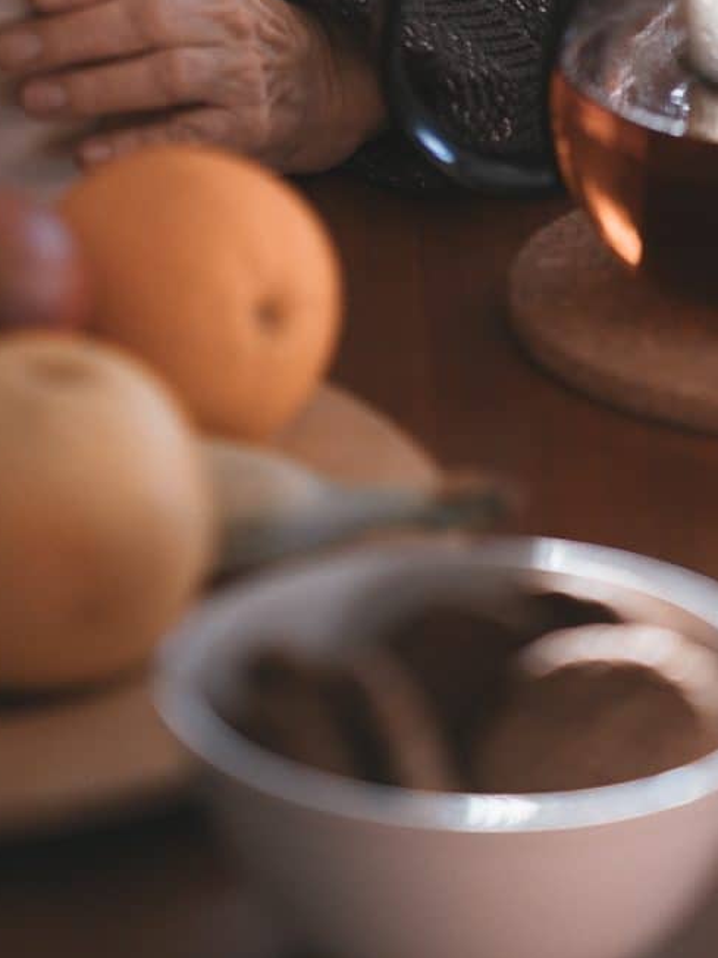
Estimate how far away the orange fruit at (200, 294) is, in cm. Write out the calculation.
Opposite edges: (204, 148), (204, 434)
Real span ≈ 7.2 cm
Span in pixels = 434 - 148 = 286 px
Focal length ≈ 6420 px
Depth = focal length · real span / span in pixels = 6420 · 7.2 / 286 = 161.6 cm
